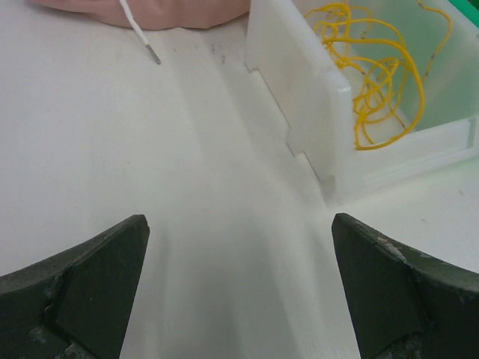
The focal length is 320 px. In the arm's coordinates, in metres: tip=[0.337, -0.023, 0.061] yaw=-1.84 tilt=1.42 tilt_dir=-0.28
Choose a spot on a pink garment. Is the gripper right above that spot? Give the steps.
Pink garment: at (159, 14)
Where the gripper would land: (235, 256)
Error right in the picture ~ -0.068 m
Error up in the picture ~ 0.202 m
Picture right, in the arm's axes = (cos(yaw), sin(yaw)) = (cos(-1.84), sin(-1.84)) = (-0.266, -0.964)
Picture up, in the arm's axes = (-sin(yaw), cos(yaw)) = (0.964, -0.266)
Move = error right * picture right + error up * picture up = -0.068 * (-0.266, -0.964) + 0.202 * (0.964, -0.266) = (0.213, 0.012) m
New position = tip + move = (0.337, -0.023) + (0.213, 0.012) = (0.550, -0.011) m
Length of the move = sqrt(0.213**2 + 0.012**2) = 0.213 m
Lined up (within 0.02 m)? 0.213 >= 0.02, so no
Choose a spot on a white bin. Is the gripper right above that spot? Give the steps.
White bin: at (306, 81)
Where the gripper would land: (235, 256)
Error right in the picture ~ 0.040 m
Error up in the picture ~ 0.089 m
Picture right, in the arm's axes = (cos(yaw), sin(yaw)) = (cos(-1.84), sin(-1.84)) = (-0.266, -0.964)
Picture up, in the arm's axes = (-sin(yaw), cos(yaw)) = (0.964, -0.266)
Move = error right * picture right + error up * picture up = 0.040 * (-0.266, -0.964) + 0.089 * (0.964, -0.266) = (0.075, -0.062) m
New position = tip + move = (0.337, -0.023) + (0.075, -0.062) = (0.412, -0.085) m
Length of the move = sqrt(0.075**2 + (-0.062)**2) = 0.097 m
Lined up (within 0.02 m)? 0.097 >= 0.02, so no
